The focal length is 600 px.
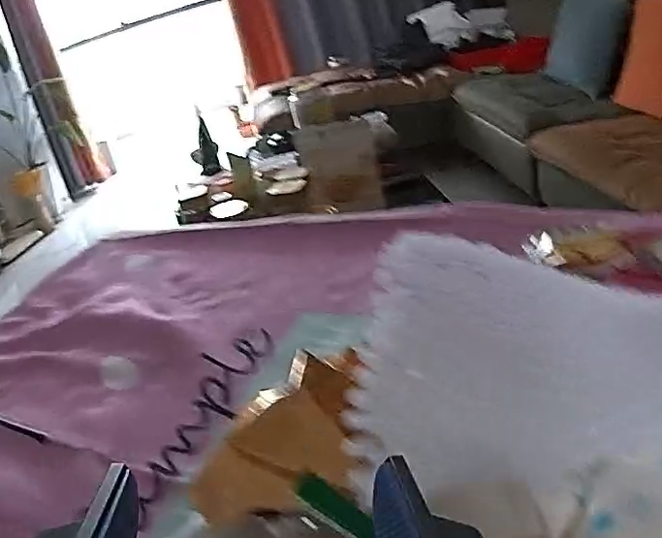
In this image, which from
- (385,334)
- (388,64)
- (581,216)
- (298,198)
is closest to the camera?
(385,334)

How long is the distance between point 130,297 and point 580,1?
2.17 meters

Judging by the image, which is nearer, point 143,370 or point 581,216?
point 143,370

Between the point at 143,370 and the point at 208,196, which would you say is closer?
the point at 143,370

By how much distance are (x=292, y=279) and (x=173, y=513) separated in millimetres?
198

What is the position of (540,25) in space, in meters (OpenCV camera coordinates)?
(0.978, -1.121, 2.456)

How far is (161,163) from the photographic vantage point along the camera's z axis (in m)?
3.96

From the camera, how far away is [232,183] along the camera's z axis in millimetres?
1356

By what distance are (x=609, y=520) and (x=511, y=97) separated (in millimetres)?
2019

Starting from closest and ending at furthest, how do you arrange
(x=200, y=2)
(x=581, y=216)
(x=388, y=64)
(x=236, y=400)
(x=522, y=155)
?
(x=236, y=400) → (x=581, y=216) → (x=522, y=155) → (x=388, y=64) → (x=200, y=2)

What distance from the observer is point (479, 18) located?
2.85m

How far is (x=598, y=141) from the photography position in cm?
148.2

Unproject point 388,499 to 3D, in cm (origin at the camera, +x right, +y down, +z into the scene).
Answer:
(1.1, 4.3, 10.5)

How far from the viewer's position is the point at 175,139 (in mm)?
4050

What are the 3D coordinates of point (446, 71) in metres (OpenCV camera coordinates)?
(0.519, -0.869, 2.488)

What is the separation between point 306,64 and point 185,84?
859 millimetres

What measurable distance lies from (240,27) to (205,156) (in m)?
2.15

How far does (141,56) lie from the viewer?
3777mm

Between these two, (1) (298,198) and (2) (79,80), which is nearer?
(1) (298,198)

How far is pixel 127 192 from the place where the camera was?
3589 millimetres

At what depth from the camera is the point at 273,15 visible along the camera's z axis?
11.667 ft

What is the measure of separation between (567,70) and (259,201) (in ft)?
4.75

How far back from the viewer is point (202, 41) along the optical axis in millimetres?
3779
